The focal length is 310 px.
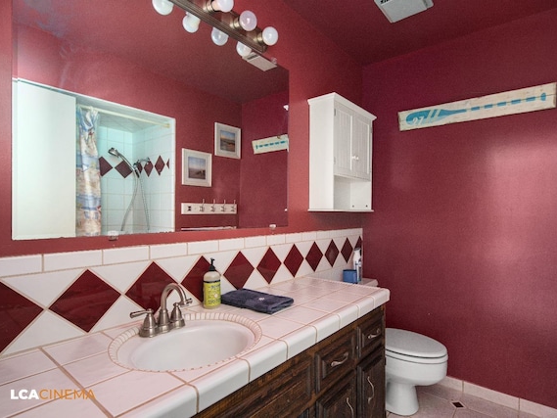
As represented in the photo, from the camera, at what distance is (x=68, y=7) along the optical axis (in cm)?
107

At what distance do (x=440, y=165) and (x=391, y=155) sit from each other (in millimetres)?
396

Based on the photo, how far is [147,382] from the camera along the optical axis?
80cm

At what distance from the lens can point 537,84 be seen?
1.95 metres

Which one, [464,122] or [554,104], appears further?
[464,122]

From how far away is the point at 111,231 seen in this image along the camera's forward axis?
3.83 feet

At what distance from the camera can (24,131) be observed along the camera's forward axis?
997mm

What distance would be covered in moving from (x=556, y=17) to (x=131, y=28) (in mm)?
2454

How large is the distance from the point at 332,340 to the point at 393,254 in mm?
1512

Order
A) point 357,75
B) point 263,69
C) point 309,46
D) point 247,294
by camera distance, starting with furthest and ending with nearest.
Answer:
point 357,75 → point 309,46 → point 263,69 → point 247,294

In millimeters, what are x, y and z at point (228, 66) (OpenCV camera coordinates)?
(-251, -727, 1615)

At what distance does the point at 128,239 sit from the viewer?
1.21 meters

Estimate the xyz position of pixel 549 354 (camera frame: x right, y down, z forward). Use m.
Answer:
(1.71, 0.92, 1.90)

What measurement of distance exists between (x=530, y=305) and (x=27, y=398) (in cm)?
252

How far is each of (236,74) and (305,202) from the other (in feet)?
2.94

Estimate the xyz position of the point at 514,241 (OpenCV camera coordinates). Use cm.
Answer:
(157, 21, 202)

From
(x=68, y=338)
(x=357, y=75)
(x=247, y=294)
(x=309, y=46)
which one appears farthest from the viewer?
(x=357, y=75)

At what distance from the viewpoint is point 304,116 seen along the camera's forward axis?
6.82 ft

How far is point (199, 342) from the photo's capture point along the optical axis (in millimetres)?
1190

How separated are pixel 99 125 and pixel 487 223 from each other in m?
2.34

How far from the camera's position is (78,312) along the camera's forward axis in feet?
3.55

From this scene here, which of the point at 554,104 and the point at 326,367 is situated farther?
the point at 554,104

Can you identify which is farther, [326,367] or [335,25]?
[335,25]
